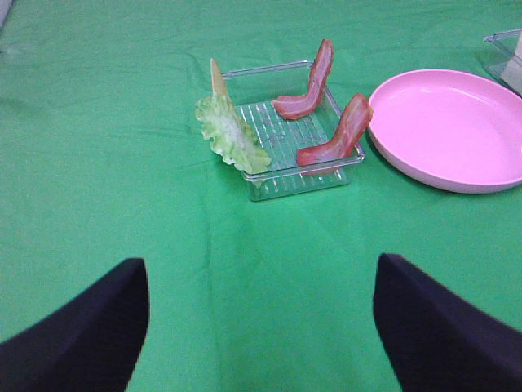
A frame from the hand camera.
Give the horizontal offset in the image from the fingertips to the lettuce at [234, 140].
left by 0.022 metres
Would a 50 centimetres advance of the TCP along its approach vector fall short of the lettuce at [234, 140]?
no
